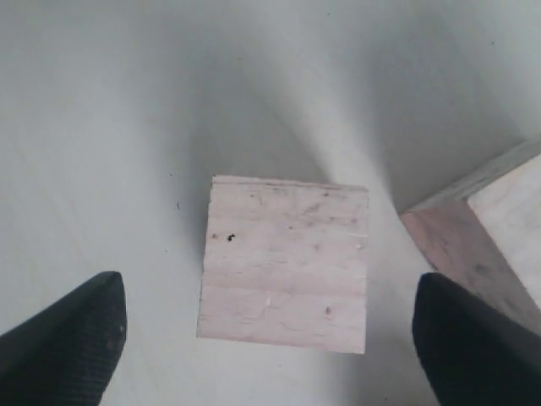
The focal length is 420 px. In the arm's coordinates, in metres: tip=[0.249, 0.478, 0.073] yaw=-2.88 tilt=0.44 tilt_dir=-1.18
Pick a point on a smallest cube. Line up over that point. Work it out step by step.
Smallest cube: at (284, 282)
Spot straight below the gripper: (271, 280)
Gap right in the picture ≈ 0.005 m
Gap up in the picture ≈ 0.000 m
Picture right, in the arm's axes = (cos(yaw), sin(yaw)) = (cos(-2.88), sin(-2.88)) = (-0.966, -0.259)
Picture up, in the arm's axes = (-sin(yaw), cos(yaw)) = (0.259, -0.966)
Move = gap right * picture right + gap up * picture up = 0.005 * (-0.966, -0.259) + 0.000 * (0.259, -0.966) = (-0.005, -0.001) m
Target = tip + move = (0.249, 0.478) + (-0.005, -0.001) = (0.244, 0.477) m
Distance to move = sqrt((-0.005)^2 + (-0.001)^2) = 0.005 m
Lined up before the move (within 0.02 m)? 0.005 < 0.02, so yes
